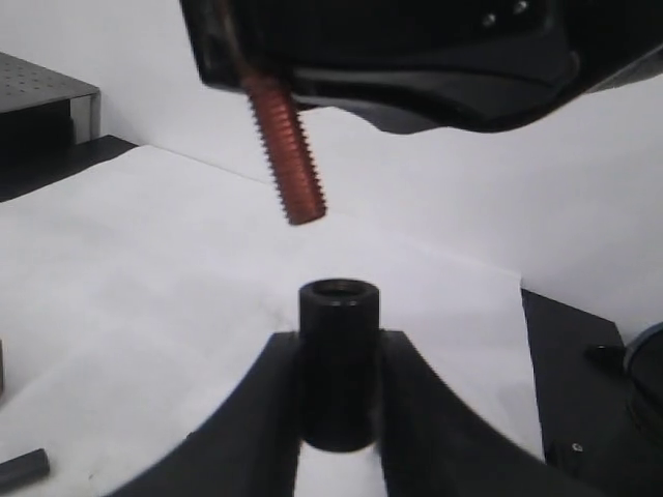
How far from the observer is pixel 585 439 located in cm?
43.2

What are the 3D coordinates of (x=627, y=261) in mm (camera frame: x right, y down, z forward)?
(333, 40, 583)

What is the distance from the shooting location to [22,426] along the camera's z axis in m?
0.351

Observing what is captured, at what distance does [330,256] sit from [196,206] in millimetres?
179

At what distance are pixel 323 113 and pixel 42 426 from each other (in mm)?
424

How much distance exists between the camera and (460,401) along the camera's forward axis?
86mm

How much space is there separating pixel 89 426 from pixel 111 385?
3.8cm

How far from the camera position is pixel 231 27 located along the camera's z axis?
0.097 metres

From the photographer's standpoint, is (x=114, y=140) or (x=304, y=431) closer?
(x=304, y=431)

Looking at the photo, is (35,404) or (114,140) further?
(114,140)

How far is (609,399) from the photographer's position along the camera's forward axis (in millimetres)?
488

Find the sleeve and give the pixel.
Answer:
(339, 364)

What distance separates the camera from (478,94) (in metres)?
0.119

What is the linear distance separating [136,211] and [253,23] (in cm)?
54.4

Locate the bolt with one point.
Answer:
[293,155]

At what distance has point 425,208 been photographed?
2.068 feet

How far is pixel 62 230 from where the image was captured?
1.775ft

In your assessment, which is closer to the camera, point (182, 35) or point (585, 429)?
point (585, 429)

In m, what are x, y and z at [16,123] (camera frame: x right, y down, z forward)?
(-0.360, -0.117, 0.588)
